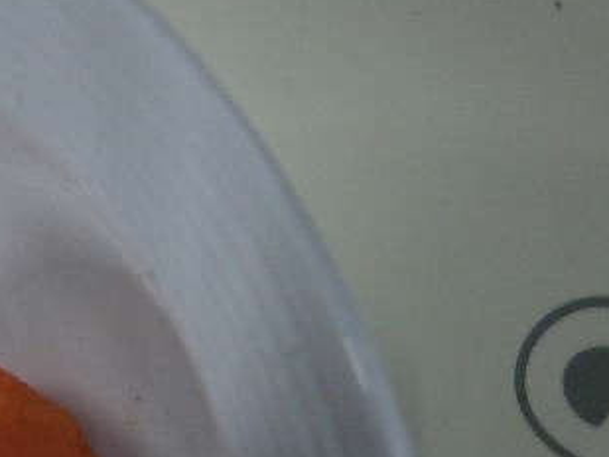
[INFO] depth to the cream tray at pixel <501, 50> (cm): 19.3
[INFO] the spot at <172, 333> to the cream tray at pixel <501, 50> dist (cm): 9.0
[INFO] the spot at <542, 12> camera distance (cm): 18.9
[INFO] the spot at <554, 268> or the spot at <178, 79> in front: spot at <178, 79>
[INFO] depth reading for the spot at <533, 52> (cm): 19.0
[INFO] the spot at <347, 424> camera range (cm): 11.9
[INFO] distance from the spot at <554, 268> to the spot at <347, 424> (cm): 8.9
